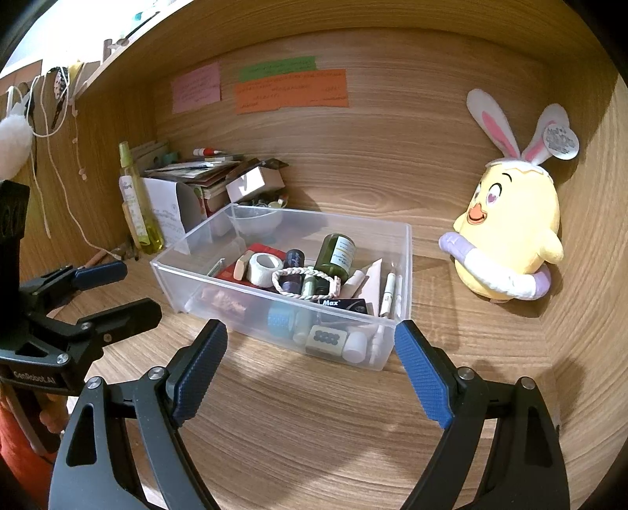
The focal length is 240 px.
Suppose the dark green bottle @ (336, 254) was accidentally set down in the soft chick toy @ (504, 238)'s spot. To return it, should it go left or right in this view?

left

Seen from behind a backlit sign showing this photo, does the dark green bottle @ (336, 254) appear to the right or left of the soft chick toy?

right

